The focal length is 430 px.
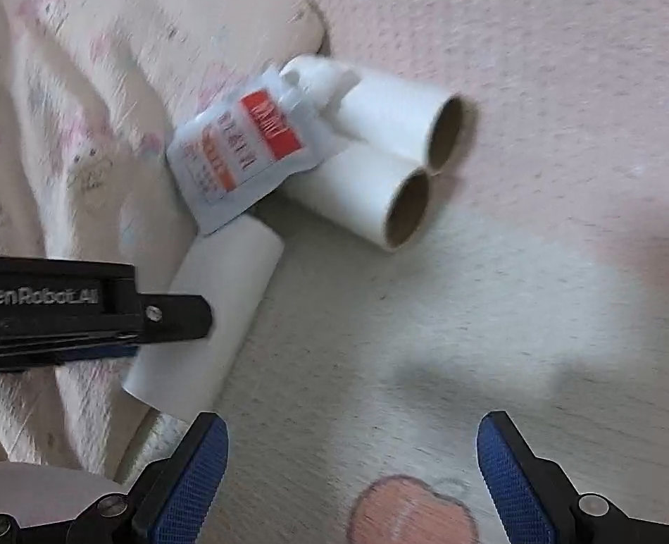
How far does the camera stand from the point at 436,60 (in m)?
0.208

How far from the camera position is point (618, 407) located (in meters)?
0.164

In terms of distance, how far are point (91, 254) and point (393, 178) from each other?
0.517ft

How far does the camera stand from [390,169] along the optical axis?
0.197 metres

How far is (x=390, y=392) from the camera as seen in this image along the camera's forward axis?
19.8cm

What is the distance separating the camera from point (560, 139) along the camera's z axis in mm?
188

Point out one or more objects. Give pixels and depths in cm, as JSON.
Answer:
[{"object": "pink cartoon mat", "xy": [630, 39], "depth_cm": 14.0}]

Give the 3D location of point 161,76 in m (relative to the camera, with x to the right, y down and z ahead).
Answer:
(-0.096, -0.109, 0.209)

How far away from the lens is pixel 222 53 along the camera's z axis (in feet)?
0.713

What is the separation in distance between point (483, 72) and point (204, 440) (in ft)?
0.676

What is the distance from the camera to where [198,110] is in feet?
0.715

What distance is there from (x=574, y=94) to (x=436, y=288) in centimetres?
12.2

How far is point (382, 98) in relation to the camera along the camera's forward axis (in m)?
0.202

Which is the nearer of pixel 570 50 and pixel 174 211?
pixel 570 50

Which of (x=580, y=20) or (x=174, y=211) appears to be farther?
(x=174, y=211)

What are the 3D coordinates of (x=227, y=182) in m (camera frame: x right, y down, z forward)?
(-0.055, -0.046, 0.213)

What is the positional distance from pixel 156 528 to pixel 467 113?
0.224 metres
